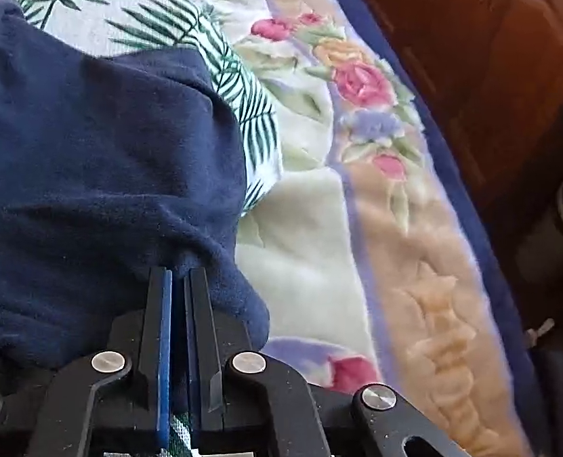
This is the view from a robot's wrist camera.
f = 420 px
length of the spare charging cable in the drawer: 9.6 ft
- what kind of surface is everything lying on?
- a soft flower-patterned blanket
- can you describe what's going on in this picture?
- a black gripper is reaching over a rumpled navy piece of fabric. under and around it are a white fabric with green leaves and a soft blanket with pink flowers. there's dark reddish-brown wood off to the right.
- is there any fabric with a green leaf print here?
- yes, there's a white fabric with green leaves on it.
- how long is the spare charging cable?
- 9.6 ft
- I want to know how far the spot at pixel x=129, y=381 is from the camera.
- Around 7.4 cm.
- I wonder if the wooden cabinet @ x=517, y=39 is further away from the camera than the floral blanket @ x=348, y=93. Write 1 for yes and 0 for no.
- 1
